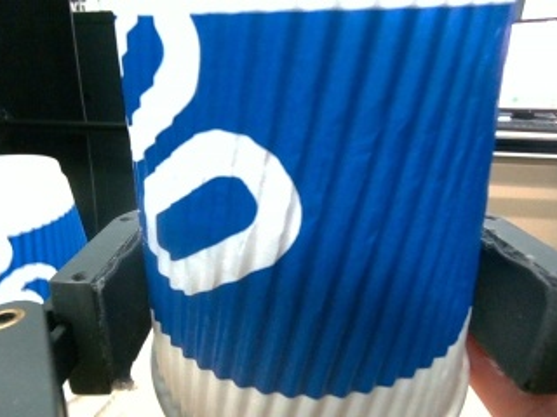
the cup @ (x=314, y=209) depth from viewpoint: 5.0 centimeters
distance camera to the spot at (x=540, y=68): 151.4 centimeters
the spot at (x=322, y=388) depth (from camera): 6.0 centimeters
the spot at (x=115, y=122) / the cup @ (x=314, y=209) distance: 125.3 centimeters
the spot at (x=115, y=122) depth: 116.3 centimeters
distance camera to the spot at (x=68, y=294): 6.5 centimeters
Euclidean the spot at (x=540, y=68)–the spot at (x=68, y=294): 189.8 centimeters
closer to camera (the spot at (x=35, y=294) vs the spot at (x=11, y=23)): the spot at (x=35, y=294)
